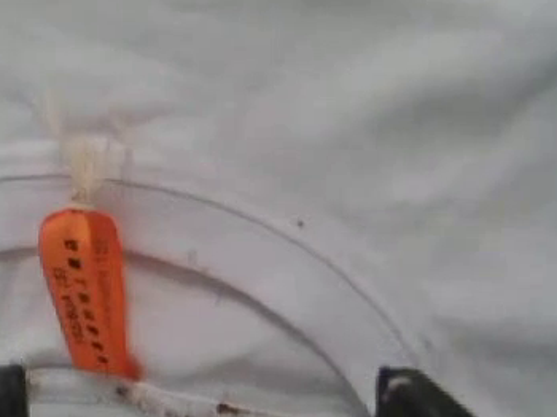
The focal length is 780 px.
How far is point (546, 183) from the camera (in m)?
0.190
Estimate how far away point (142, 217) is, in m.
0.206
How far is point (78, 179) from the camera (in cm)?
20.5
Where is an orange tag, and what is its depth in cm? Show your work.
Pixel: (80, 244)
Endpoints: (52, 300), (125, 290)
Apparent span = √((125 − 52)² + (300 − 290)²) = 74 px
Actual span ≈ 1.9 cm
Distance from the camera = focal length × actual span / apparent span = 780 × 1.9 / 74 = 20.0 cm
